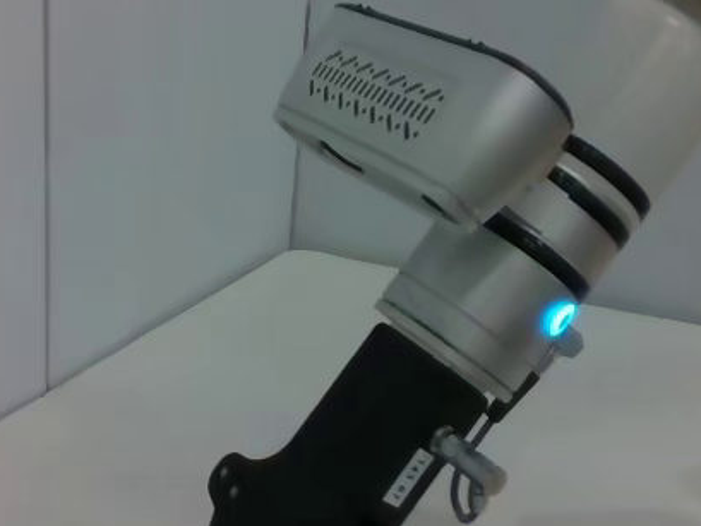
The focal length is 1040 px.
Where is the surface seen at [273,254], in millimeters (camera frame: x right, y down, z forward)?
(-72, -8, 975)

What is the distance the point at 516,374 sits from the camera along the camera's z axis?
35.7 cm

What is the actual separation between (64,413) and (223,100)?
0.295 meters

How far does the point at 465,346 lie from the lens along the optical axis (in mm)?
349

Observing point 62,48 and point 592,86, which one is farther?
point 62,48

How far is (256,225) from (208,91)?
0.166m

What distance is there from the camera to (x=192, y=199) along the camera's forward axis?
0.799 metres

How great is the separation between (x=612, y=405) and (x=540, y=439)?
88 mm

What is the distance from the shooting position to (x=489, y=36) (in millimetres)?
905

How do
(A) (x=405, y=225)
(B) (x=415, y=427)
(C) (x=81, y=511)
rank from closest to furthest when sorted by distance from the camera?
(B) (x=415, y=427) → (C) (x=81, y=511) → (A) (x=405, y=225)

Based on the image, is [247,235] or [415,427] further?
[247,235]

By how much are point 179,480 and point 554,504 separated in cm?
21.1

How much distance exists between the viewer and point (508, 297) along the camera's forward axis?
13.87 inches

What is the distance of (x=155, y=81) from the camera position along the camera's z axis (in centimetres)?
71.3

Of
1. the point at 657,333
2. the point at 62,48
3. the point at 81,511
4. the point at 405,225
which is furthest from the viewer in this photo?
the point at 405,225

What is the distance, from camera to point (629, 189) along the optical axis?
0.366 meters

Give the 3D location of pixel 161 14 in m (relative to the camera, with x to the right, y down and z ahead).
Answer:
(-0.127, -0.168, 0.706)

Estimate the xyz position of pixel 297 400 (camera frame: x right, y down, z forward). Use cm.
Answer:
(-3.5, 9.1, 68.6)

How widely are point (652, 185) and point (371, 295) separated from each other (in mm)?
533

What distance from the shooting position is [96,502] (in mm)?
546

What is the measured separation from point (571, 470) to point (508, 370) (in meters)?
0.302

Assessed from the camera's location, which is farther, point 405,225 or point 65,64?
point 405,225

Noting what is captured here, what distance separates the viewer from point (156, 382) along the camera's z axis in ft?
2.261
